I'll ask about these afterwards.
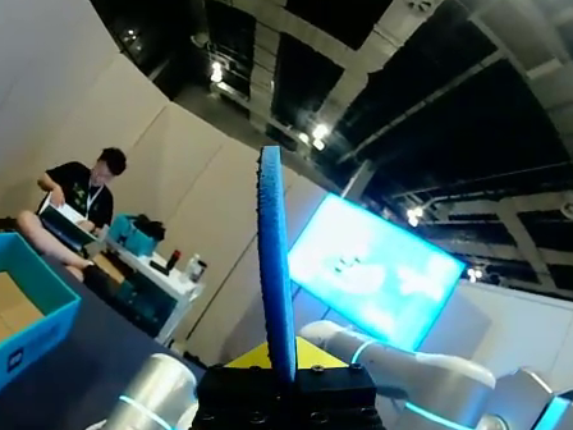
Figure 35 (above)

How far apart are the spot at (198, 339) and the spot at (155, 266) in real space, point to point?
Somewhere around 2.6 feet.
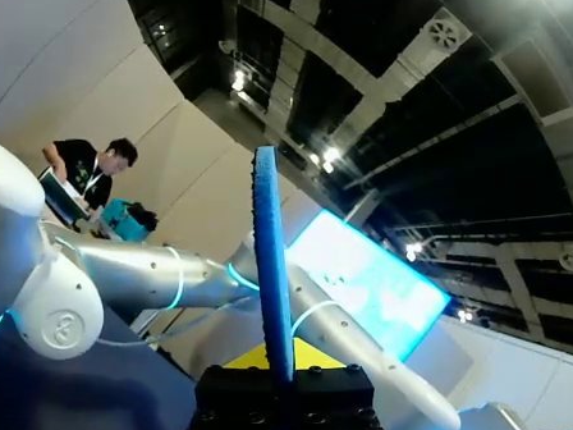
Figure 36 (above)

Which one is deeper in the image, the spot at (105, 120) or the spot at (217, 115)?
The spot at (217, 115), it's more distant.
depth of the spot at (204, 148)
I'd estimate 7.8 feet.
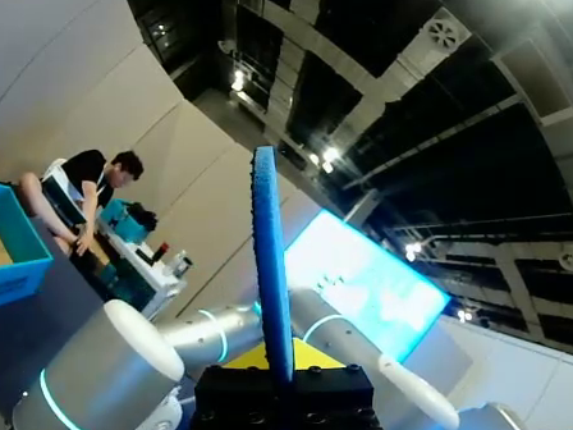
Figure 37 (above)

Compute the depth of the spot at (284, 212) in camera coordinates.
About 7.1 feet from the camera.
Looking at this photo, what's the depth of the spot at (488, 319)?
Approximately 18.7 feet.
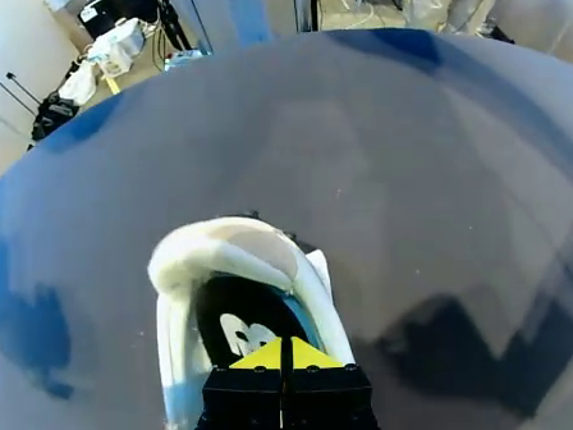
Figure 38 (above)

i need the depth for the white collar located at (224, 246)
Roughly 0.3 feet from the viewpoint.
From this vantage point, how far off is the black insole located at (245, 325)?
Looks like 0.4 feet.
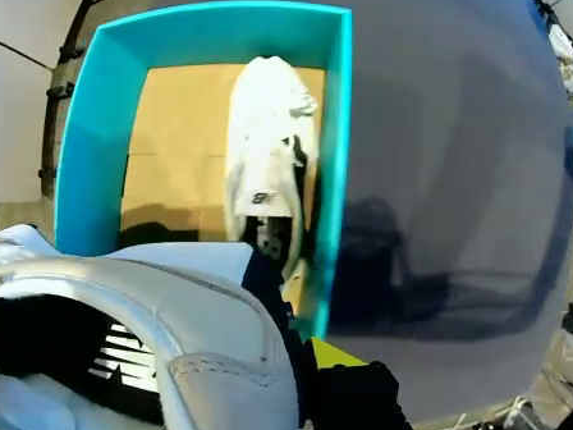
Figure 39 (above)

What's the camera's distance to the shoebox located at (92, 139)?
I'd estimate 0.9 feet.
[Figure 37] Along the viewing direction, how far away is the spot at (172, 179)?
Estimated at 7.5 feet.
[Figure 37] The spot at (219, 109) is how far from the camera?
23.1 feet, roughly.
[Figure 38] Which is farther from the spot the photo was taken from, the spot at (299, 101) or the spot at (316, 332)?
The spot at (299, 101) lies farther out.
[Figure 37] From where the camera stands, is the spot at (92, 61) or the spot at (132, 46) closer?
The spot at (92, 61), it seems.
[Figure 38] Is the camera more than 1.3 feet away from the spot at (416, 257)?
no
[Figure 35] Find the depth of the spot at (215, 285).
The camera is 6.8 feet from the spot at (215, 285).
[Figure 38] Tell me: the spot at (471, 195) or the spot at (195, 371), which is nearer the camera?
The spot at (195, 371) is nearer the lens.
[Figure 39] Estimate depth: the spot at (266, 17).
That's 0.8 feet.
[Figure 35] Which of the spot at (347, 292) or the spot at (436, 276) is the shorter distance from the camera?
The spot at (436, 276), I think.
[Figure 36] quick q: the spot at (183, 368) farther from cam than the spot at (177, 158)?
no
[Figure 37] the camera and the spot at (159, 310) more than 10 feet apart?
no
